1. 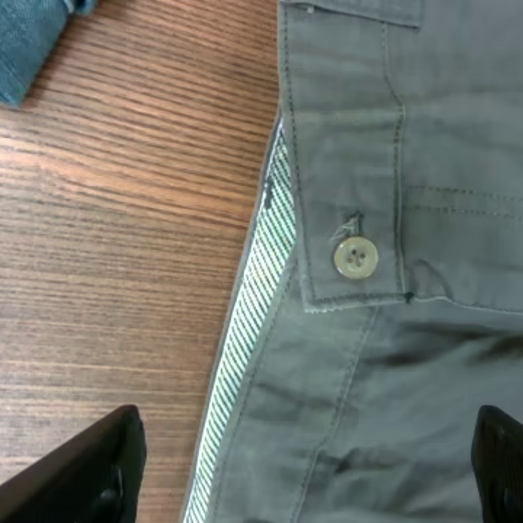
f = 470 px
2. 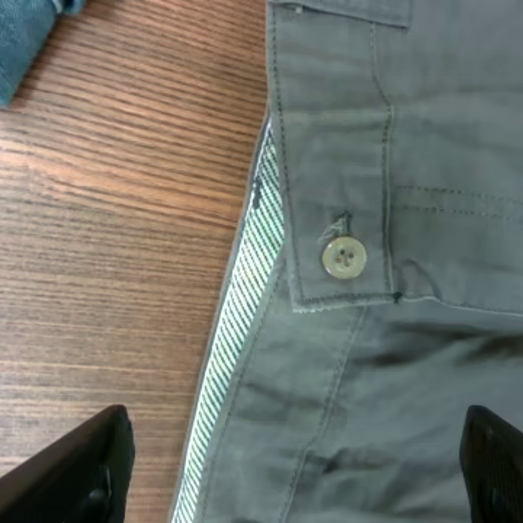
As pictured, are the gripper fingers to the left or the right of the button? Left.
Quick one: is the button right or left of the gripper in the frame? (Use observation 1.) Right.
